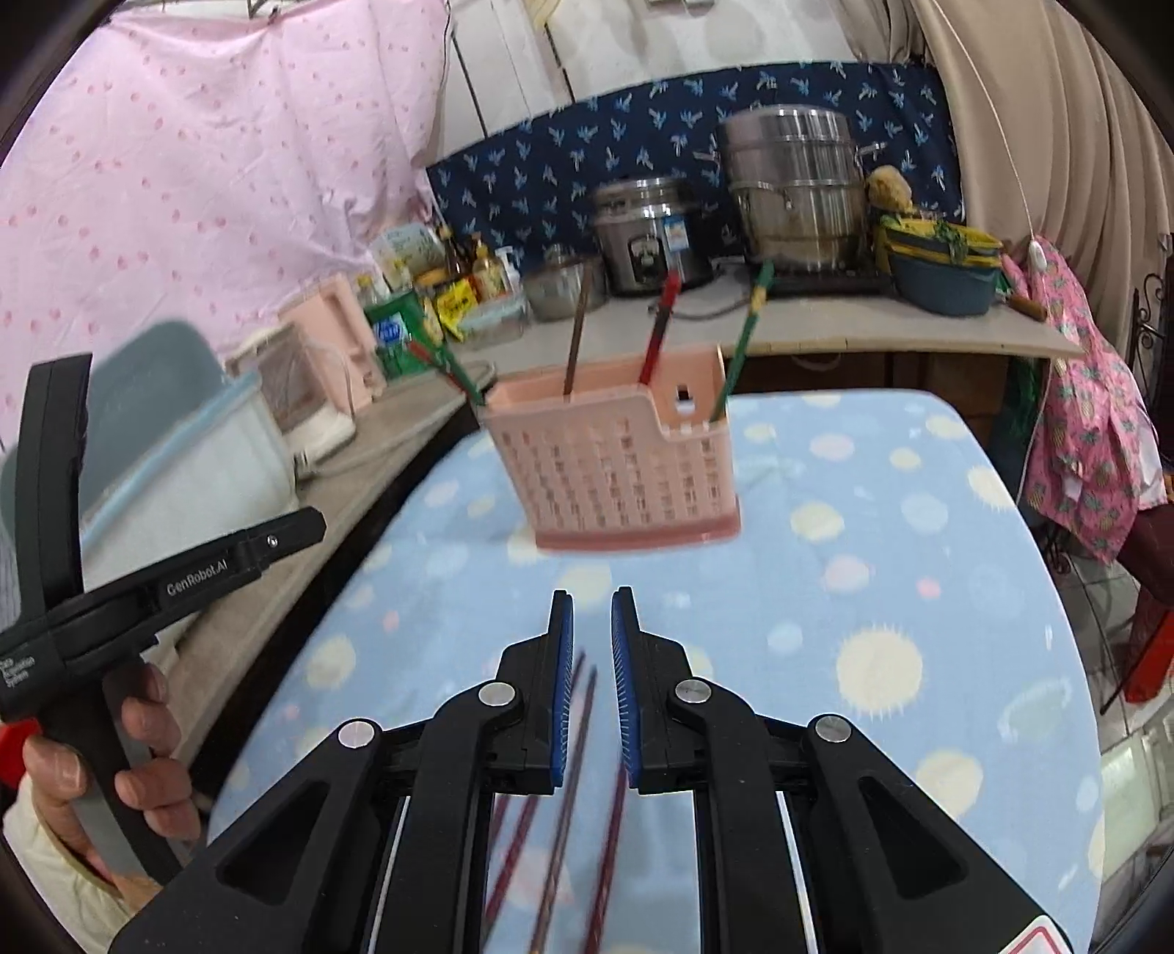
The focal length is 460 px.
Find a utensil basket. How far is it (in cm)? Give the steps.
Position in the image: (617, 465)
Opposite edges: (506, 468), (729, 439)
Span in pixels = √((729 − 506)² + (468 − 439)²) = 225 px
Real span ≈ 17.9 cm
Depth = focal length × real span / span in pixels = 460 × 17.9 / 225 = 36.6 cm
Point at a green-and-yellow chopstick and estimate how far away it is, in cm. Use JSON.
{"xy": [756, 293], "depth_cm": 29.7}
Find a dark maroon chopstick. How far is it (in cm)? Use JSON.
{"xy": [613, 836], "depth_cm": 20.5}
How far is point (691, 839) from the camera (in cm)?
19.3
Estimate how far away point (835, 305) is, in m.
0.671
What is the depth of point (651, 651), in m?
0.093
